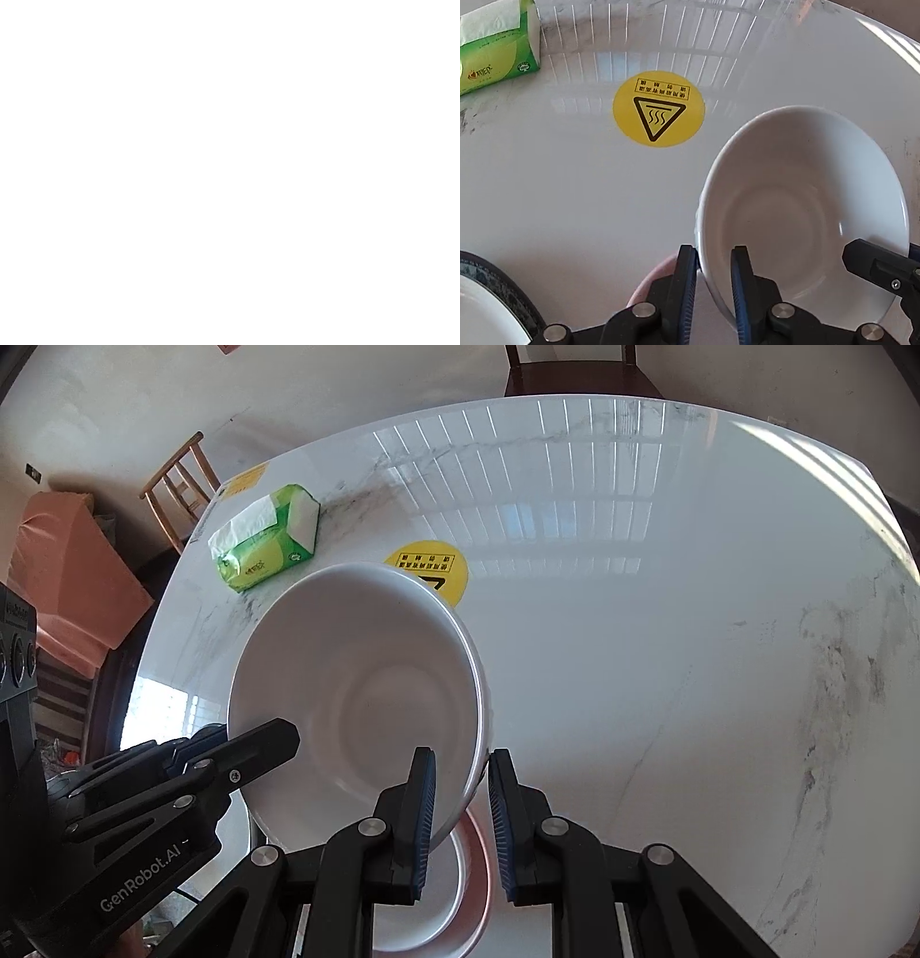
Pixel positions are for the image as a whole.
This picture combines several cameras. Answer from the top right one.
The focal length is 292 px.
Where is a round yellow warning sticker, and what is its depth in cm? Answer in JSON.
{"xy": [658, 107], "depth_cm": 29.8}
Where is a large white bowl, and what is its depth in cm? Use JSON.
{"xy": [805, 199], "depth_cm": 16.8}
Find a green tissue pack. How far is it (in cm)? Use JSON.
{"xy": [485, 56], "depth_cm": 21.8}
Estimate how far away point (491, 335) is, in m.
0.172
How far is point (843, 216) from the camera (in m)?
0.162
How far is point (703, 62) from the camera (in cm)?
33.6
